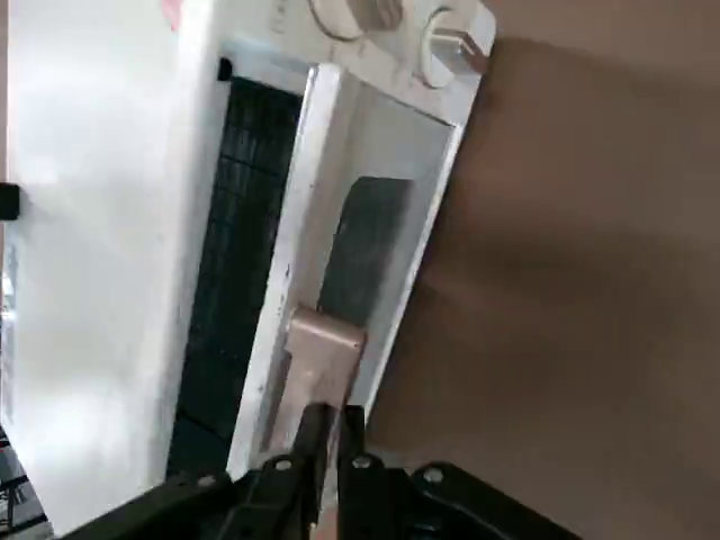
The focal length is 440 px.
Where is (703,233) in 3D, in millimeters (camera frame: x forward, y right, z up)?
(216, 171, 19)

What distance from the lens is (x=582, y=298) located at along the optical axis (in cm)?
25.4

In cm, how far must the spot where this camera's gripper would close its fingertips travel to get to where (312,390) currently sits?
1.5

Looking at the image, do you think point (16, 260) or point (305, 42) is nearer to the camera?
point (305, 42)

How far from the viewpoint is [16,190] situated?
0.26 meters

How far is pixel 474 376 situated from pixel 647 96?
0.19 metres

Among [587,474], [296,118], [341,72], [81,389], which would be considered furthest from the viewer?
[587,474]

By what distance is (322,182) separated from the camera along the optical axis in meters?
0.15

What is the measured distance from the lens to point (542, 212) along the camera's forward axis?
0.27 m

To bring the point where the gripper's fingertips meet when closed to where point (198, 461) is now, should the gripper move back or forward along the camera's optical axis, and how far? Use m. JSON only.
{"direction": "forward", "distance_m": 0.088}

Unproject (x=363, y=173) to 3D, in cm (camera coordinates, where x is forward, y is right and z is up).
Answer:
(19.9, 0.1, 4.5)

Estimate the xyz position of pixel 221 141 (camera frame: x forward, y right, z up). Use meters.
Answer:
(0.157, -0.051, 0.047)

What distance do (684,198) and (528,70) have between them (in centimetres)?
11.6

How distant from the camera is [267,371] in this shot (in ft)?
0.52

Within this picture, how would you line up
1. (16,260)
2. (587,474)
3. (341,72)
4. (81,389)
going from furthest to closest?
(16,260), (587,474), (81,389), (341,72)

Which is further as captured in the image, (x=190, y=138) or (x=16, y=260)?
(x=16, y=260)

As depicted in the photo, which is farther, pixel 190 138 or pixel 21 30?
pixel 21 30

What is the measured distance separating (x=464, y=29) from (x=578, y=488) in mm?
272

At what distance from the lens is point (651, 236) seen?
0.754 feet

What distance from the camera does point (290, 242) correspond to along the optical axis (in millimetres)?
152

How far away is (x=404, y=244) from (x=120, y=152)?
173 millimetres

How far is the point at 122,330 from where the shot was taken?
195 millimetres

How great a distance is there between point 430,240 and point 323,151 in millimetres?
176

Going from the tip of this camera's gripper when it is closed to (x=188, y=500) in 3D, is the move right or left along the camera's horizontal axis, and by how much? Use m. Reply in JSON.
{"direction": "left", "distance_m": 0.029}

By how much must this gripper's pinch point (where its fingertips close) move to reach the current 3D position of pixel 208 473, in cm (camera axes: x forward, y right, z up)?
(-5.1, -2.8, 0.6)

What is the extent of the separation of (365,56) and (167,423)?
0.585 feet

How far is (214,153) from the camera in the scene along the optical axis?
15.6 centimetres
